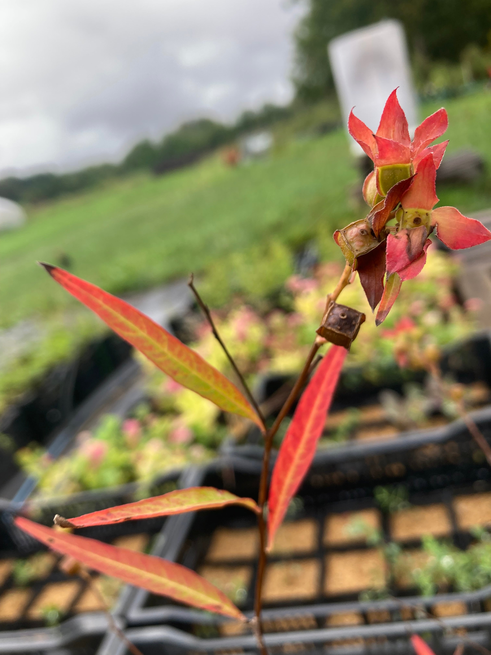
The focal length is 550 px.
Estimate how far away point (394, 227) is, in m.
0.060
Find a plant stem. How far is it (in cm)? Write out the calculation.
Location: (264, 483)
Endpoints: (262, 651), (319, 337)
Size in the image = √((319 - 262)² + (651 - 337)²) = 319 px
True size ≈ 4.6 cm
Distance from the camera = focal length × true size / size in the image = 550 × 4.6 / 319 = 7.9 cm
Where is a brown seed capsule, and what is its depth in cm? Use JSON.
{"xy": [340, 324], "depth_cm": 6.3}
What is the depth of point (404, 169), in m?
0.060
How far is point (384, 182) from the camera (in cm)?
6.0
